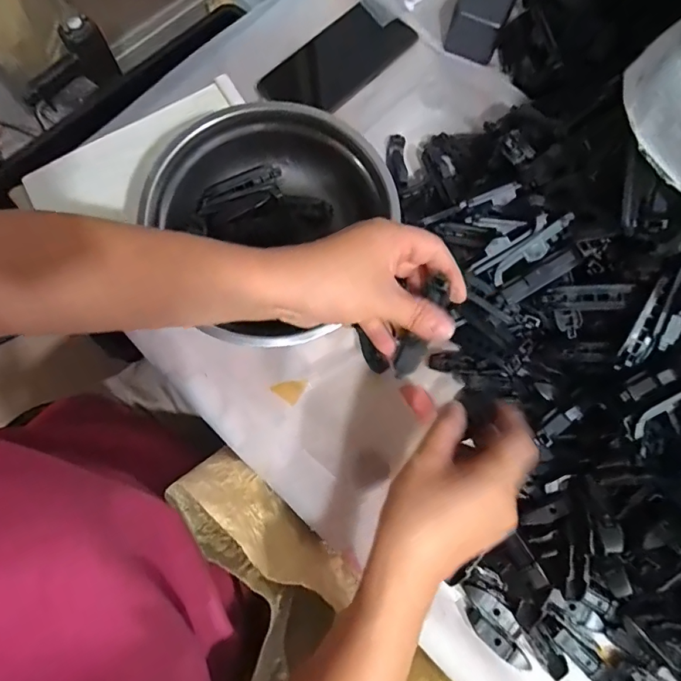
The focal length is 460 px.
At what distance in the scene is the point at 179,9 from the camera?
3.623 ft

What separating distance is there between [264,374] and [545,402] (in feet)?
0.77

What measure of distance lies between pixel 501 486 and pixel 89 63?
3.834 ft

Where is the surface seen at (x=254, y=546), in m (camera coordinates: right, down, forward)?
(-0.062, 0.149, 0.330)

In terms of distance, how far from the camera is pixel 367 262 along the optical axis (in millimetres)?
266

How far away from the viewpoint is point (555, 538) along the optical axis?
1.135 ft

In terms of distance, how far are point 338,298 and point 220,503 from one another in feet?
0.59

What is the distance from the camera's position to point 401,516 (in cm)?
26.6

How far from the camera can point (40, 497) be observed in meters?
0.21

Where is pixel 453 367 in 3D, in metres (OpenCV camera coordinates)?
(0.098, 0.024, 0.398)

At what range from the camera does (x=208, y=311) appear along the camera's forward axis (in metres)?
0.27

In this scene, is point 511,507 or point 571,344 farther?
point 571,344

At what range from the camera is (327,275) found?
260mm

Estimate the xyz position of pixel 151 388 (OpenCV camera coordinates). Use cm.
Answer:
(-19.7, 5.0, 47.6)

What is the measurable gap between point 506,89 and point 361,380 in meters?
0.35

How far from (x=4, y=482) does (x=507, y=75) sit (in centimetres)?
55.1

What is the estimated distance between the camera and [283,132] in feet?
1.35

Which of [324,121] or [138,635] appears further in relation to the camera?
[324,121]

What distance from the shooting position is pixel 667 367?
0.32 metres

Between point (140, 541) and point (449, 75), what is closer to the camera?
point (140, 541)

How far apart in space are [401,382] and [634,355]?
6.94 inches

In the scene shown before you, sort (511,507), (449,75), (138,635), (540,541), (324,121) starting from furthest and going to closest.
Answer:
(449,75) → (324,121) → (540,541) → (511,507) → (138,635)

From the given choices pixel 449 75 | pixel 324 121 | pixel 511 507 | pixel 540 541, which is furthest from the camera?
pixel 449 75
